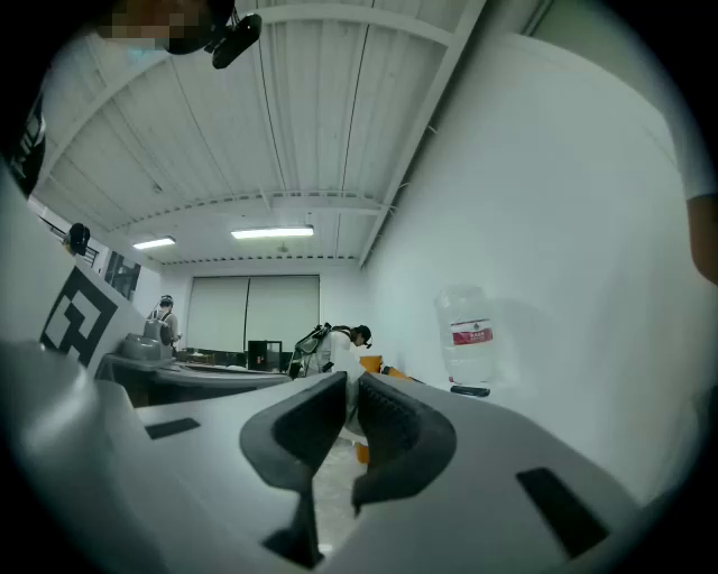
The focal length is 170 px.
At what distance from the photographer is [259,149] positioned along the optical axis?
4.207 feet

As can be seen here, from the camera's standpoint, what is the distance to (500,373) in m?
0.64

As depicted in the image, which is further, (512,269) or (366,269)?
(366,269)

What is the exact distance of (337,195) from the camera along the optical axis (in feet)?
6.83

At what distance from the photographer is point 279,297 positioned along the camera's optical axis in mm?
3643

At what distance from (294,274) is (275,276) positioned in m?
0.51

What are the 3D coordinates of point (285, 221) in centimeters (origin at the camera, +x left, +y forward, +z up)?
(114.5, 246.2, 107.2)

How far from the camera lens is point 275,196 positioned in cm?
196.2

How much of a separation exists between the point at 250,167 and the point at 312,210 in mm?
913

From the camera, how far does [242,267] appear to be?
3.57 m

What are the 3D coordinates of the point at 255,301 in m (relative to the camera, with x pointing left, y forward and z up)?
(2.356, 3.541, -0.283)

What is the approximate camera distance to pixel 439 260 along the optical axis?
1.29 metres

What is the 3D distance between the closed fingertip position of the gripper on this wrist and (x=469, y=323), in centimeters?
76.4

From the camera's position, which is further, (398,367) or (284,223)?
(284,223)

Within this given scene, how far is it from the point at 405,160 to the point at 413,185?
0.31m

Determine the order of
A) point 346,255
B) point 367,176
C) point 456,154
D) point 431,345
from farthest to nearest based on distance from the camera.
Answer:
point 346,255 > point 367,176 > point 431,345 > point 456,154

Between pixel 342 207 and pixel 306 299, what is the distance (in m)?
2.30

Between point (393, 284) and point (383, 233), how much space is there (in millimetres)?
981

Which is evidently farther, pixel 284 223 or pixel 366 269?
pixel 366 269

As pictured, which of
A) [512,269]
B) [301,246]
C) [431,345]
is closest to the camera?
[512,269]

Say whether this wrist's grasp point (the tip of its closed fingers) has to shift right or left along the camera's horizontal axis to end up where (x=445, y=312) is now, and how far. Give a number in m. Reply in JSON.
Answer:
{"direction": "right", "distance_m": 0.441}

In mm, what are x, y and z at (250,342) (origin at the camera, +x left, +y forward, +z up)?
(2041, 2837, -1028)

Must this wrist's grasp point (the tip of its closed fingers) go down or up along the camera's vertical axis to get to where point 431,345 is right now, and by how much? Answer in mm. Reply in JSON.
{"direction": "down", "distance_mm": 450}

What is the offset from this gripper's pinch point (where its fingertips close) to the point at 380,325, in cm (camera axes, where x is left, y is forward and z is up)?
(-40.8, 275.1, -58.6)

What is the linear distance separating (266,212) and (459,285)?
2382 millimetres

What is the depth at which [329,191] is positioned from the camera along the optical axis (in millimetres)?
1986

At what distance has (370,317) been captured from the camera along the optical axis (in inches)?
138.87
